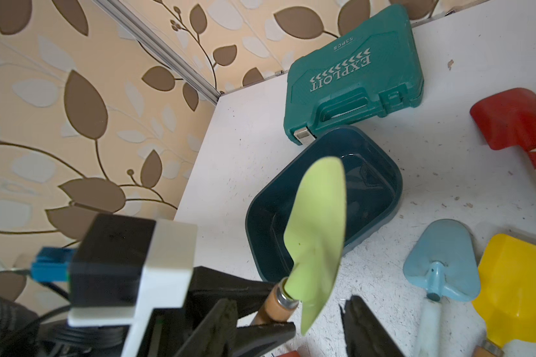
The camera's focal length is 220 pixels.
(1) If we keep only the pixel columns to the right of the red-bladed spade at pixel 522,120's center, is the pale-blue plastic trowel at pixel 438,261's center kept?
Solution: No.
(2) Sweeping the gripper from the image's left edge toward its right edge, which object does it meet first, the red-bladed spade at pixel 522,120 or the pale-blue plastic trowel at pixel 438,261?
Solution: The pale-blue plastic trowel.
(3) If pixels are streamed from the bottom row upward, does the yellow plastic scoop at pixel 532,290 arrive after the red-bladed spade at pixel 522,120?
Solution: No.
